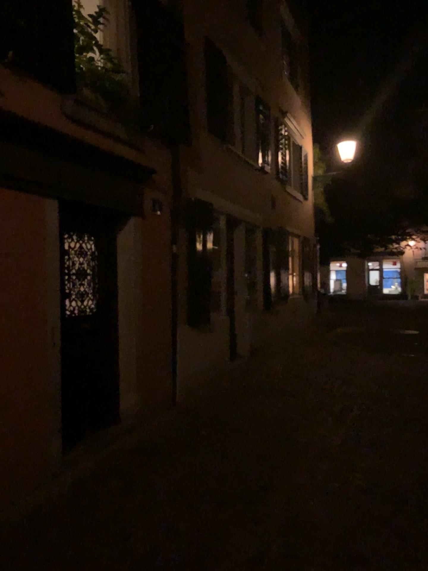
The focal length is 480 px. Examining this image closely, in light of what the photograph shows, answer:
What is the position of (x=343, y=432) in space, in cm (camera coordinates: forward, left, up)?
(436, -118, -140)

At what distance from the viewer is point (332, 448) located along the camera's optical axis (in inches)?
158

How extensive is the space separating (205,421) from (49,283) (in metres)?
2.16

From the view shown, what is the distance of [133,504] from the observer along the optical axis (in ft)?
10.4

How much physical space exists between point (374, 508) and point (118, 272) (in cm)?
286

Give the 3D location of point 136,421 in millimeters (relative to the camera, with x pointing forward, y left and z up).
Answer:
(4664, 751, -1385)

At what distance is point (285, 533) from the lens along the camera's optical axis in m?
2.80

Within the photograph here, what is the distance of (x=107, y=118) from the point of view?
4113 mm

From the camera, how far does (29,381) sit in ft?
10.8

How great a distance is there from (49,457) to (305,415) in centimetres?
259

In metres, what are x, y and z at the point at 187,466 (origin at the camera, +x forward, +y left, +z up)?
(3.73, 0.20, -1.45)

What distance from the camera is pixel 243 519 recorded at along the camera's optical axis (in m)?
2.96

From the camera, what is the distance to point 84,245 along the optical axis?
13.7 feet

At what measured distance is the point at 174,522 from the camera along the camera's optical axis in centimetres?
295

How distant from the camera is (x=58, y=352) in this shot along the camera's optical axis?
3578mm

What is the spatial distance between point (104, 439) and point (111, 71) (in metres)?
3.18
